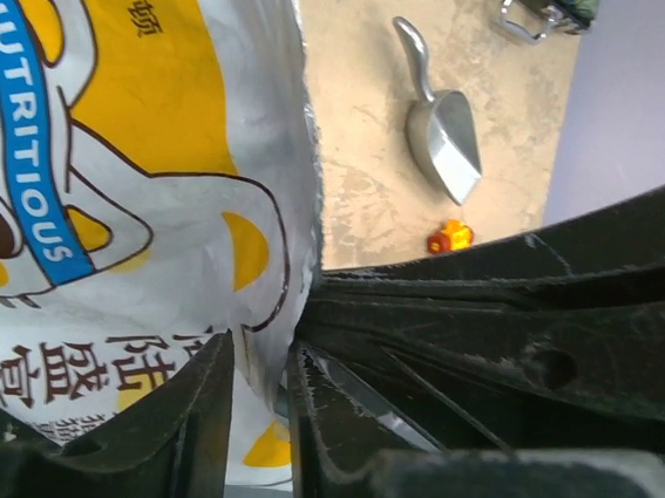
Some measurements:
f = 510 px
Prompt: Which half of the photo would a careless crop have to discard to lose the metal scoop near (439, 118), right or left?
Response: right

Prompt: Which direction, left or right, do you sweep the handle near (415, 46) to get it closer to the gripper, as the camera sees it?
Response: left

